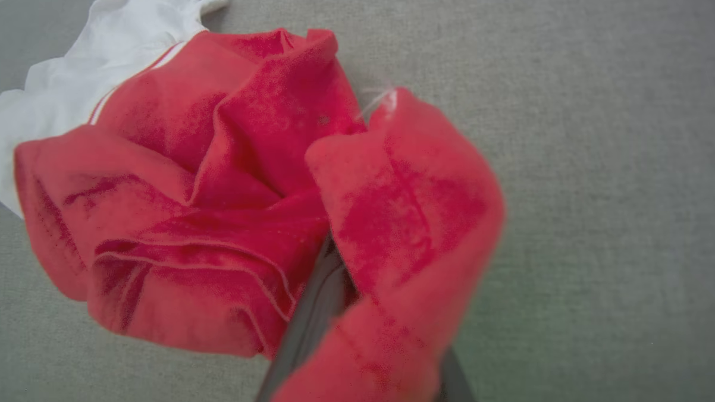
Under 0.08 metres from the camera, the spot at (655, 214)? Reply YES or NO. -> NO.
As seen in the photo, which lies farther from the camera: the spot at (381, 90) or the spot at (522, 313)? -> spot at (381, 90)
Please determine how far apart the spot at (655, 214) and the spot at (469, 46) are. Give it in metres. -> 0.111
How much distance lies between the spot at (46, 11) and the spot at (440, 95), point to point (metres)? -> 0.428
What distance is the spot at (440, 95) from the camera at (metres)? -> 0.141
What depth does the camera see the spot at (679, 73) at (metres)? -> 0.121
